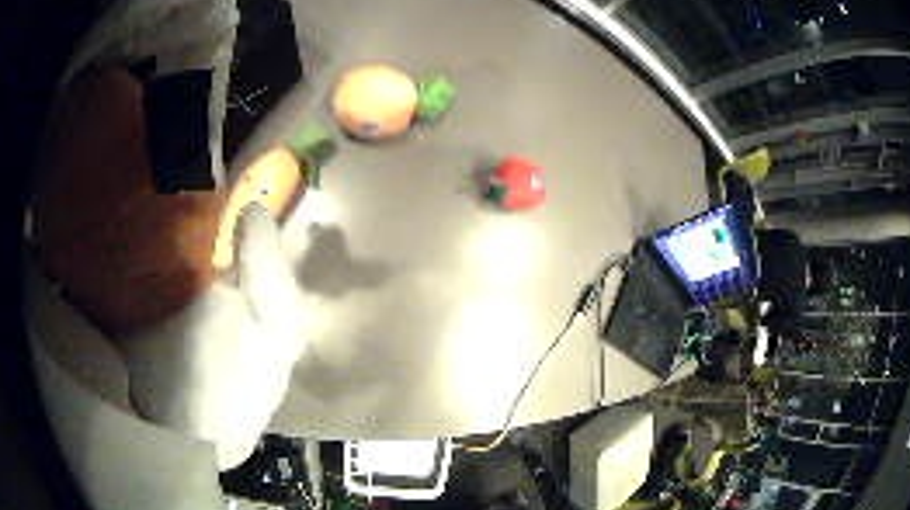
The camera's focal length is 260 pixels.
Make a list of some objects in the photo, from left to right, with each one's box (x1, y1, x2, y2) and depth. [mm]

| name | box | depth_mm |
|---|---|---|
| white chair | [344, 437, 452, 500] | 772 |
| red strawberry | [486, 156, 545, 212] | 348 |
| laptop | [604, 205, 757, 378] | 525 |

